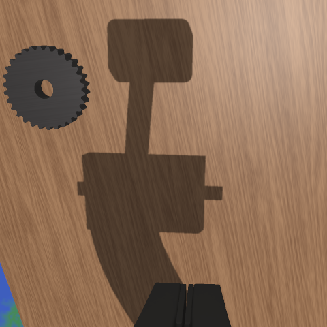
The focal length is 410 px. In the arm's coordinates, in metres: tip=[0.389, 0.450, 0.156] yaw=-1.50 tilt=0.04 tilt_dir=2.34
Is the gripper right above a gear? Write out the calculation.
Gear: at (31, 92)
Going straight down, the gripper lands at: (208, 155)
Offset right in the picture ≈ -0.125 m
Offset up in the picture ≈ 0.045 m
Picture right, in the arm's axes = (cos(yaw), sin(yaw)) = (cos(-1.50), sin(-1.50)) = (0.071, -0.997)
Picture up, in the arm's axes = (-sin(yaw), cos(yaw)) = (0.997, 0.071)
Move = offset right · picture right + offset up · picture up = -0.125 · (0.071, -0.997) + 0.045 · (0.997, 0.071) = (0.036, 0.128) m
Target = tip + move = (0.389, 0.450) + (0.036, 0.128) = (0.425, 0.578) m
Distance to move = √(0.036² + 0.128²) = 0.133 m
Lined up (within 0.02 m)? 0.133 ≥ 0.02, so no
